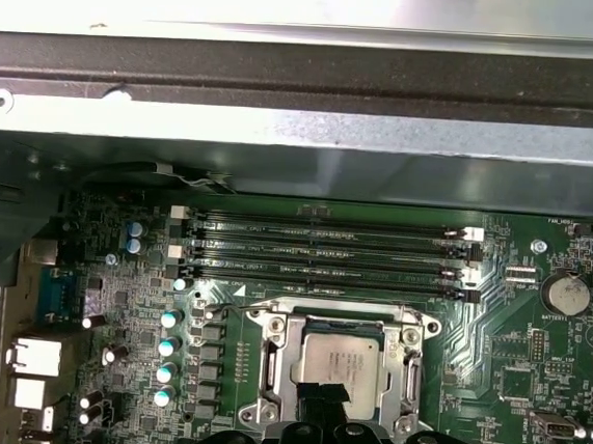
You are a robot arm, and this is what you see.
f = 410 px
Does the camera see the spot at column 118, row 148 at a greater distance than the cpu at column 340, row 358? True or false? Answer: false
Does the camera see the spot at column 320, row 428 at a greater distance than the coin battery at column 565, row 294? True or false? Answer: false
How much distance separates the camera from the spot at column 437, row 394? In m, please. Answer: It's about 0.213 m away.
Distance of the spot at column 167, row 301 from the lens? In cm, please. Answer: 22.2 cm or so.
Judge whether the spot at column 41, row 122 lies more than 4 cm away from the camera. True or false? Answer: true
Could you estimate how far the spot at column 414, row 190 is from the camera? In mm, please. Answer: Its depth is about 176 mm.
